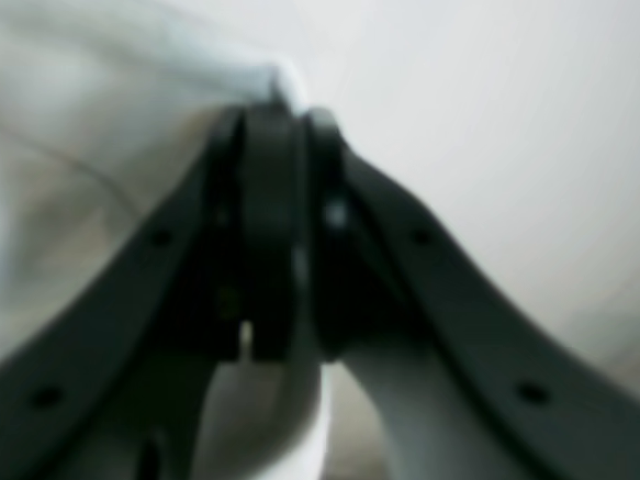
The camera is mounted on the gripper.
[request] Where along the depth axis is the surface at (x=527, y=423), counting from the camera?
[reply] The surface at (x=527, y=423) sits about 5.8 centimetres away.
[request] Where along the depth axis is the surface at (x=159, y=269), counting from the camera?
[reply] The surface at (x=159, y=269) sits about 7.9 centimetres away.
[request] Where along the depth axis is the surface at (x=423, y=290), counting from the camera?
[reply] The surface at (x=423, y=290) sits about 7.6 centimetres away.
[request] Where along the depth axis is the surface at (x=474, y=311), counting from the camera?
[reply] The surface at (x=474, y=311) sits about 7.3 centimetres away.
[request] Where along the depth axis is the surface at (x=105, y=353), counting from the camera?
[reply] The surface at (x=105, y=353) sits about 6.5 centimetres away.
